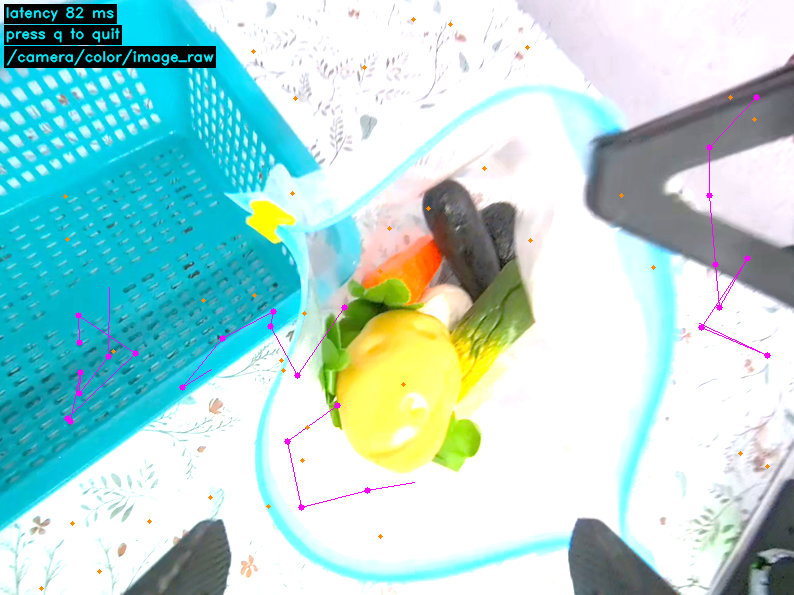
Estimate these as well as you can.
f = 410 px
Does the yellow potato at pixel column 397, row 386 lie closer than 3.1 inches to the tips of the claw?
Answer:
No.
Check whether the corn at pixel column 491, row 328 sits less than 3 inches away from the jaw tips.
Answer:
No.
